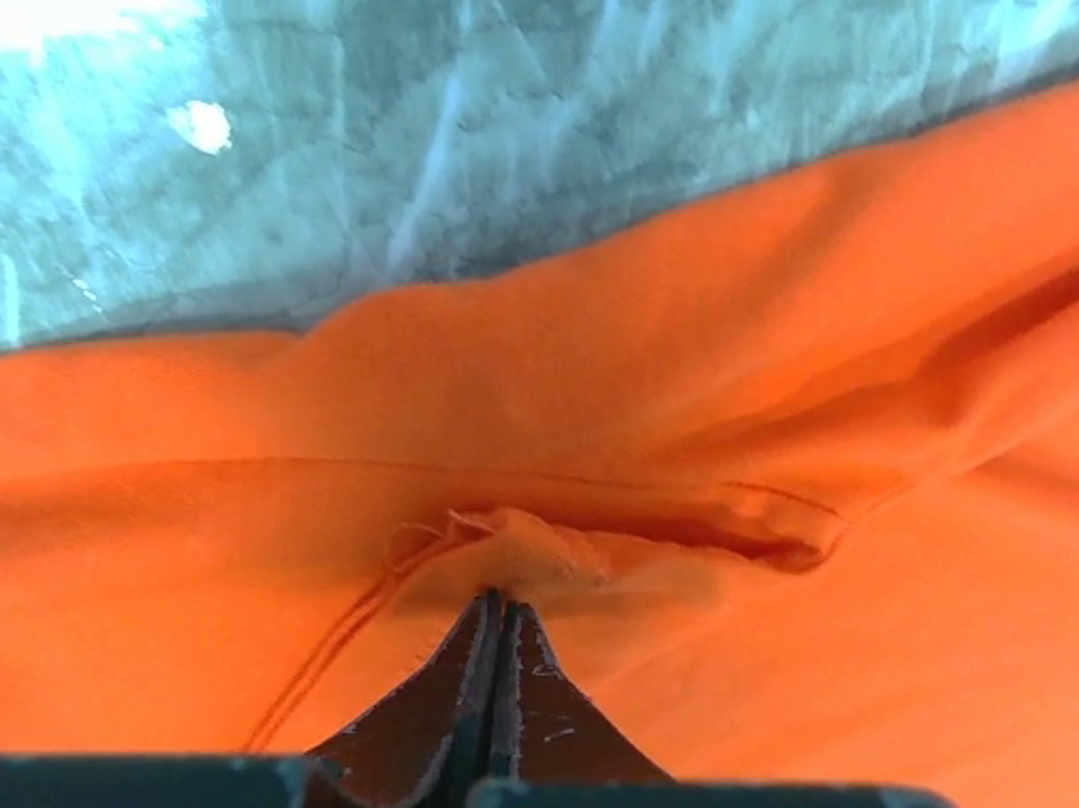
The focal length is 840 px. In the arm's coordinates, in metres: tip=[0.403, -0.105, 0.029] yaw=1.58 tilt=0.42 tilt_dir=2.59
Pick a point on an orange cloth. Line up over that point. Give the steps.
Orange cloth: at (838, 458)
Spot straight below the gripper: (494, 578)
Offset right in the image ≈ 0.061 m
Offset up in the image ≈ 0.024 m
Image right, in the arm's axes = (cos(yaw), sin(yaw)) = (cos(1.58), sin(1.58)) = (-0.009, 1.000)
Image up, in the arm's axes = (-sin(yaw), cos(yaw)) = (-1.000, -0.009)
Move = offset right × image right + offset up × image up = 0.061 × (-0.009, 1.000) + 0.024 × (-1.000, -0.009) = (-0.025, 0.061) m
Goal = tip + move = (0.403, -0.105) + (-0.025, 0.061) = (0.378, -0.044) m
Length of the move = √((-0.025)² + 0.061²) = 0.066 m
Already lined up (within 0.02 m)? 0.066 ≥ 0.02, so no
